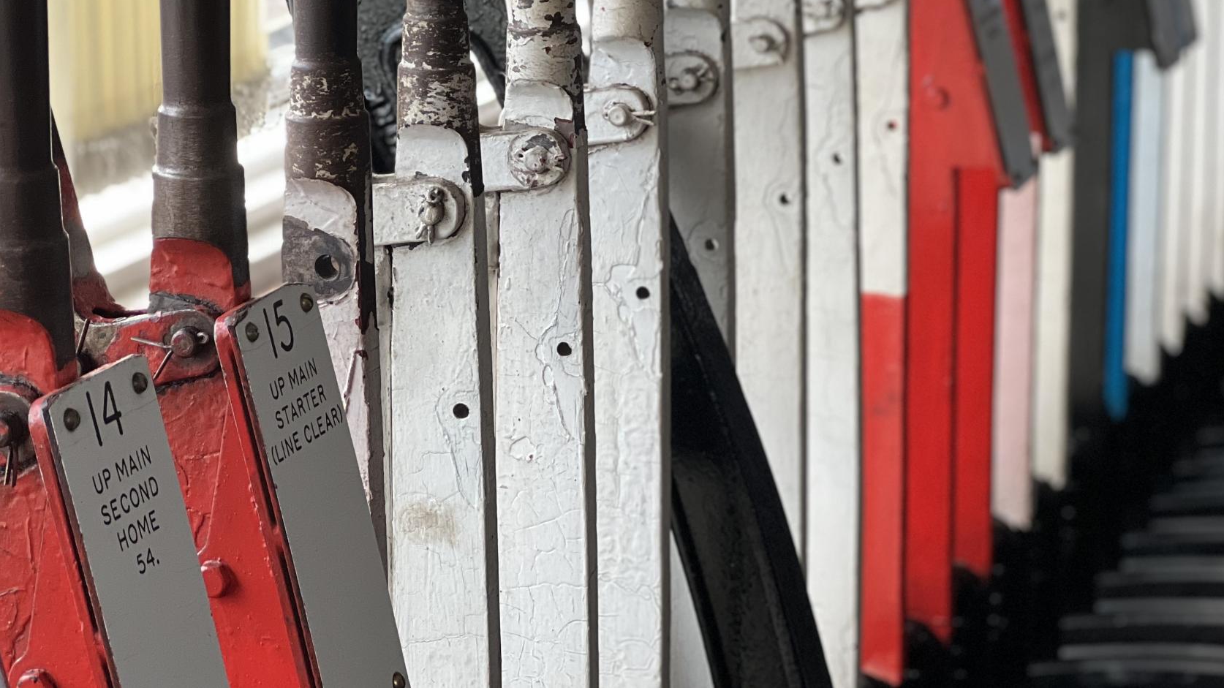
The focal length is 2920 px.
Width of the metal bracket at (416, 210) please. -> 0.04m.
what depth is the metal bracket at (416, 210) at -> 1.81m.
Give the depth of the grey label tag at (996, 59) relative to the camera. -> 2.43m.
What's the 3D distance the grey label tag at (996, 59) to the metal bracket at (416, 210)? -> 0.76m.
